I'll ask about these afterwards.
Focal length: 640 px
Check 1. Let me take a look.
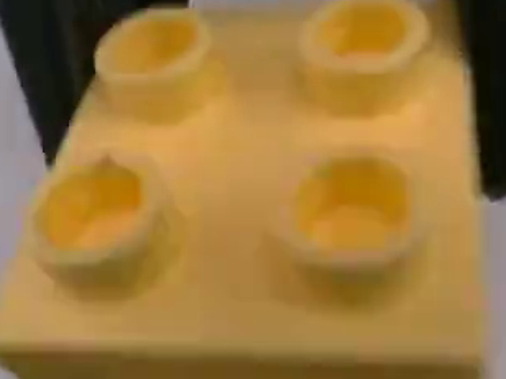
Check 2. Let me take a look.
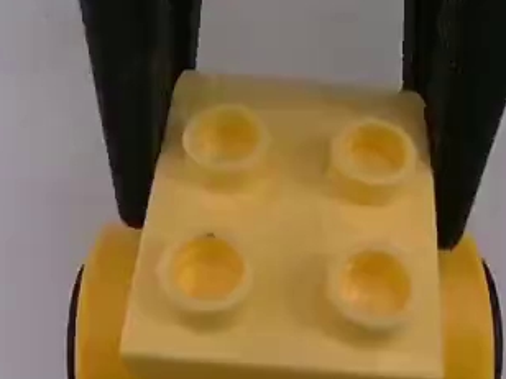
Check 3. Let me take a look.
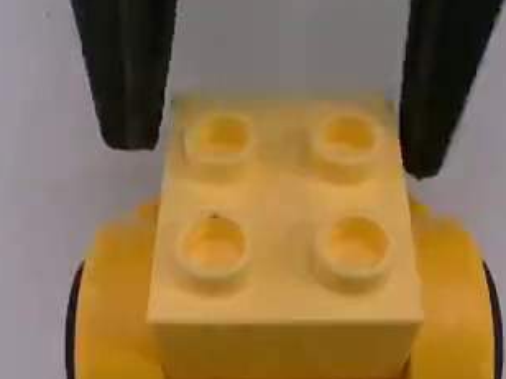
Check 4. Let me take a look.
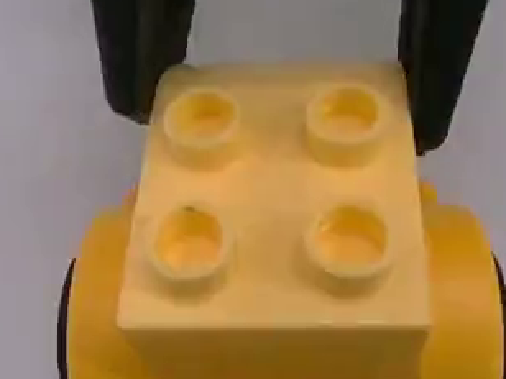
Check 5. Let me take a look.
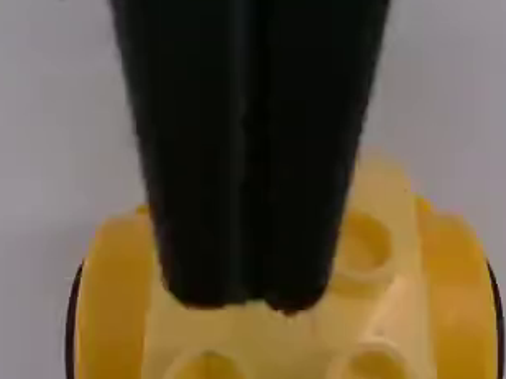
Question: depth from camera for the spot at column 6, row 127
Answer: approximately 0.141m

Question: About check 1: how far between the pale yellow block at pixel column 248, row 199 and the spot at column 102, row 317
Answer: approximately 0.013m

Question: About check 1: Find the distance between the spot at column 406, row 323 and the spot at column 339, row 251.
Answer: approximately 0.006m

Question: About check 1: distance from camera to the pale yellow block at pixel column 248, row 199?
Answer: approximately 0.048m

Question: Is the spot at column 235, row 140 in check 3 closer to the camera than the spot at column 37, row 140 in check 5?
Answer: yes

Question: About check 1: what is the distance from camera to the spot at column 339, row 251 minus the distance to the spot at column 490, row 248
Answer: approximately -0.087m

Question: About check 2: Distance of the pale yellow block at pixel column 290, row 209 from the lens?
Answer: approximately 0.073m

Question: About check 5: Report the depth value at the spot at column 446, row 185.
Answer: approximately 0.129m

